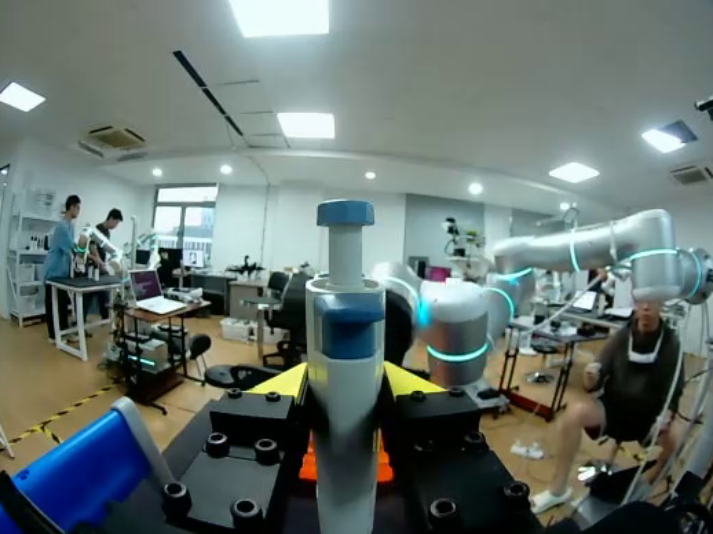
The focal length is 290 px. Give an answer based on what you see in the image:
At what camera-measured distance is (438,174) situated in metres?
4.142

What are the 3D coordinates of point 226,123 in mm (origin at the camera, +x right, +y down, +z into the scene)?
(-1469, -1633, 2798)

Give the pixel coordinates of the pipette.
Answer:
(346, 435)

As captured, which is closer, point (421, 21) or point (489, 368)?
point (421, 21)

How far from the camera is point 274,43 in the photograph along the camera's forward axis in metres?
1.541

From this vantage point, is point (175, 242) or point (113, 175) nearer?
point (113, 175)

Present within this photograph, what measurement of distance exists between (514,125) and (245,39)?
8.629 ft

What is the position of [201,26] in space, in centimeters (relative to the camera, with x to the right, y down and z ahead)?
(-99.6, -156.8, 121.5)

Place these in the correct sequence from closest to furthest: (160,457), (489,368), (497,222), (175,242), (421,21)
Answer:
1. (160,457)
2. (421,21)
3. (489,368)
4. (175,242)
5. (497,222)

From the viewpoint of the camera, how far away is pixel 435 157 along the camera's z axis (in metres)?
3.718

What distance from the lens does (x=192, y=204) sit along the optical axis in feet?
16.600

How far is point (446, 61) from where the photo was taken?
66.43 inches

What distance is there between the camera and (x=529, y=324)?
7.295ft

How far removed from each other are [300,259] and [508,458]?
175.44 inches

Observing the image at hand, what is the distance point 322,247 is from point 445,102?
134.38 inches

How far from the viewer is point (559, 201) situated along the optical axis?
4.680m

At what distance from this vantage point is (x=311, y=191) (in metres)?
5.173

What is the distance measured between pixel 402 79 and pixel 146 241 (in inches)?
125.82
